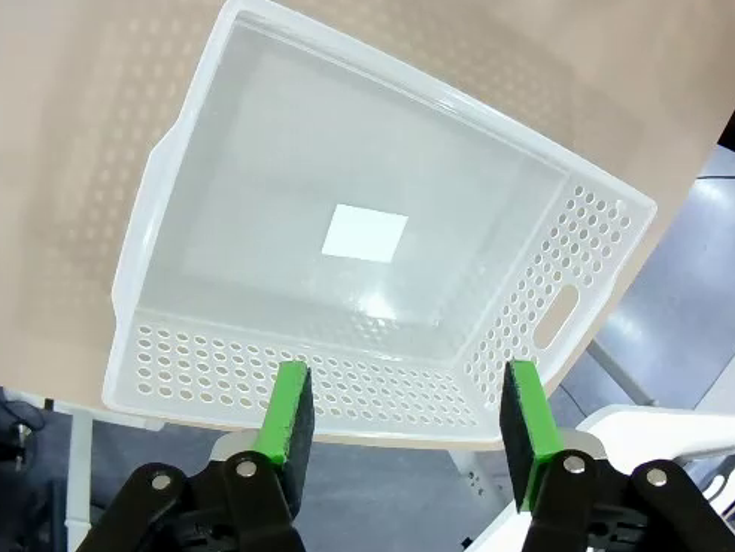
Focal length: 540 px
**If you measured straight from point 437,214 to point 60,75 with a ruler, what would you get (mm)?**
243 millimeters.

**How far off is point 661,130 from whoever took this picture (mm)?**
379 millimeters.

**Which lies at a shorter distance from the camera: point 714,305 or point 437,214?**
Point 437,214.

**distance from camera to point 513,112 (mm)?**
328 millimeters.

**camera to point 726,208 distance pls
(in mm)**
1862 millimeters.

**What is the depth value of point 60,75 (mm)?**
229 millimeters.

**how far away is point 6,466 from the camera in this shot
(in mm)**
1321 millimeters.

